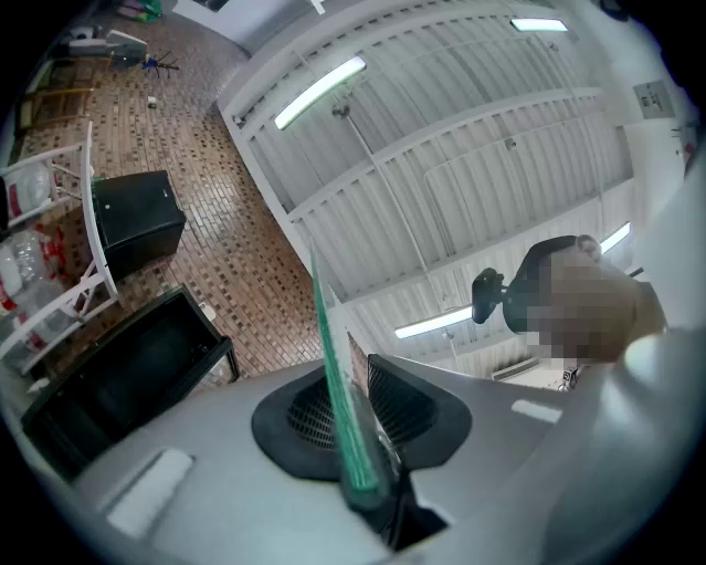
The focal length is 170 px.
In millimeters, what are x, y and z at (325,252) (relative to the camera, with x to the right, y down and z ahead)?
(-416, -449, 2458)

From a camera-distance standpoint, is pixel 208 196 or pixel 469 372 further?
pixel 469 372

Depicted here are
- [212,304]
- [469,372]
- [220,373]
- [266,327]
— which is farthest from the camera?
[469,372]

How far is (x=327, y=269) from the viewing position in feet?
8.461

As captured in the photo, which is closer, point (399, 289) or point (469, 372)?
point (399, 289)

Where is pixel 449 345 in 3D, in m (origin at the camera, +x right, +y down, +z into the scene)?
(1.746, 1.162, 2.704)

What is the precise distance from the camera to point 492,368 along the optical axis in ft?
8.852

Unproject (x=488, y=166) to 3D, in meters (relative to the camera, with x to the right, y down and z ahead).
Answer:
(1.618, -1.366, 1.388)

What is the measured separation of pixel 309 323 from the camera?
183.8 centimetres

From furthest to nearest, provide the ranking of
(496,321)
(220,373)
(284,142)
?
(496,321) > (284,142) > (220,373)

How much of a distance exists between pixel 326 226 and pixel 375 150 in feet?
3.839

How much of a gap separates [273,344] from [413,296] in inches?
77.42

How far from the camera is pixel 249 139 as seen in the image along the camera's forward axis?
181.6 cm

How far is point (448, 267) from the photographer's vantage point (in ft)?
6.513

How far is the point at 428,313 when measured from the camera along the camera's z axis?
249.8 centimetres

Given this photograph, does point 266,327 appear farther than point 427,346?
No

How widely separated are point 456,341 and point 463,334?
182 mm

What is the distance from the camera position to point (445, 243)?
1.964 metres

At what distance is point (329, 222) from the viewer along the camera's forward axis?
2230 mm

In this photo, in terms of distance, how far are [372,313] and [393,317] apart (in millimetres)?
356

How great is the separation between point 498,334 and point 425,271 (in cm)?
203.6

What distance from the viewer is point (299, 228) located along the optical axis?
238.1 cm

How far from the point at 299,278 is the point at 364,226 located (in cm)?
106.4
